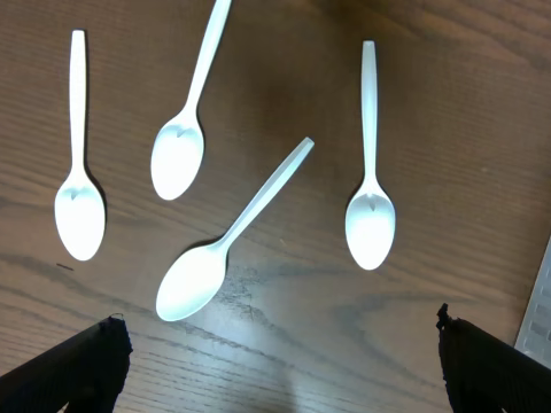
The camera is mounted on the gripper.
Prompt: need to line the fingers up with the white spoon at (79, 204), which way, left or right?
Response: Left.

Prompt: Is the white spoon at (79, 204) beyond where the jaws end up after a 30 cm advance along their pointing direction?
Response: No.

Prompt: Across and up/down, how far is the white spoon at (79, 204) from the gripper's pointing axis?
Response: Left: 14.8 cm; down: 4.7 cm.

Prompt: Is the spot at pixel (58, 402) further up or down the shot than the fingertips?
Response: Down.

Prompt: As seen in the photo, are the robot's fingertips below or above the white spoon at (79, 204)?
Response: Below.

